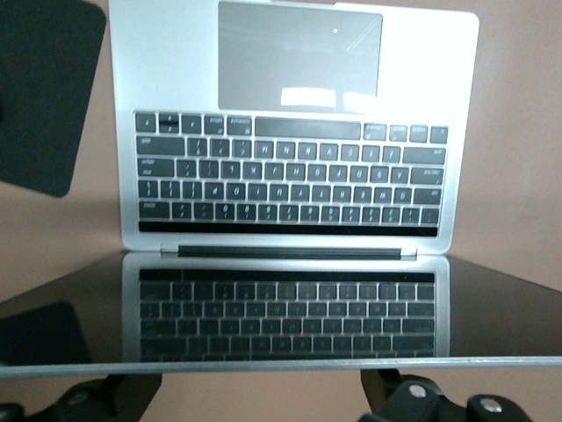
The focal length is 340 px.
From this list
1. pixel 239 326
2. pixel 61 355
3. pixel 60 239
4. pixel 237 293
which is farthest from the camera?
pixel 60 239

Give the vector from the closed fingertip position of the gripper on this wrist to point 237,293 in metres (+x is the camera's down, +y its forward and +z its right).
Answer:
(-0.011, 0.057, -0.020)

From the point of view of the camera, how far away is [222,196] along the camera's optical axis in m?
0.298

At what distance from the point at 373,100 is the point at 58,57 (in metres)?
0.262

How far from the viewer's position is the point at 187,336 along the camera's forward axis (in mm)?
159

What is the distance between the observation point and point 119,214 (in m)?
0.302

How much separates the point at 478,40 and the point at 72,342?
365 millimetres

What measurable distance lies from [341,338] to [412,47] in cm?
24.8

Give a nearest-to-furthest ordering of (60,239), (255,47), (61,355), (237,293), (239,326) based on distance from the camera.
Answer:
(61,355), (239,326), (237,293), (255,47), (60,239)

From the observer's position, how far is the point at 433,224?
12.49 inches

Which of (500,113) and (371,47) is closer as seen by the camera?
(371,47)

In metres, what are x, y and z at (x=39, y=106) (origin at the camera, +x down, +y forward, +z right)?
(-0.089, 0.280, -0.203)

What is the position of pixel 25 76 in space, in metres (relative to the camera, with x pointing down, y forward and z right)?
(-0.113, 0.275, -0.210)

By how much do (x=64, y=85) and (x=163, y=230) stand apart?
144 mm

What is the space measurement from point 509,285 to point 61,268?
373 mm

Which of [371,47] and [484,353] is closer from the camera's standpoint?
[484,353]

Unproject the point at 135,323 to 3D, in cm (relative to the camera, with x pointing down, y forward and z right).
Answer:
(5.3, 16.5, -7.2)

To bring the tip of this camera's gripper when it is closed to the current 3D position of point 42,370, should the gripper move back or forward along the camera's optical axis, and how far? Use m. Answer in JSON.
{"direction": "back", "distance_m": 0.044}

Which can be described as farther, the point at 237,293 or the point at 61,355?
the point at 237,293

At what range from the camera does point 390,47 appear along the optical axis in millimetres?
285

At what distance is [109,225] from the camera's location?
0.994ft

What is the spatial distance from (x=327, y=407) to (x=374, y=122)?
289 mm

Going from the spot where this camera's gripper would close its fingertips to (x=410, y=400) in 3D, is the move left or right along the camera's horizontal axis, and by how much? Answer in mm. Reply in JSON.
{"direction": "right", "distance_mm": 48}

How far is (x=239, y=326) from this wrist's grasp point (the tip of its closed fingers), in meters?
0.016

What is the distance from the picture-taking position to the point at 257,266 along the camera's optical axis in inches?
10.89

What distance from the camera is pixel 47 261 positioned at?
0.305m

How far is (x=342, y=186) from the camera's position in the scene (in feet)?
0.996
